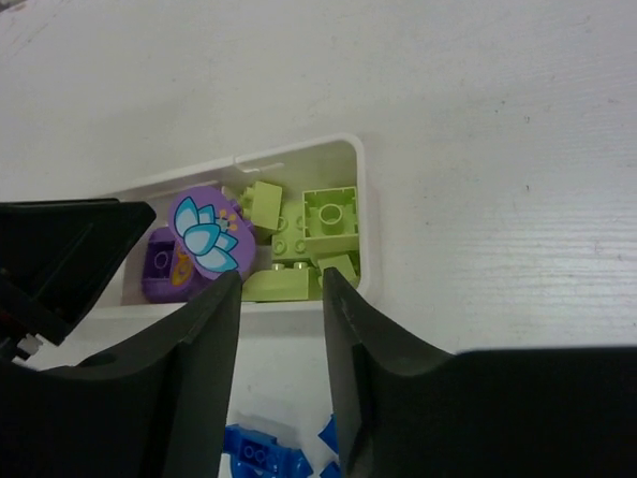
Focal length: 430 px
<question>How far would my fingertips travel in a straight line to get to the tiny blue block at pixel 256,453? [millimetres] No need to be exact. Format: JSON</question>
<answer>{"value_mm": 162}</answer>
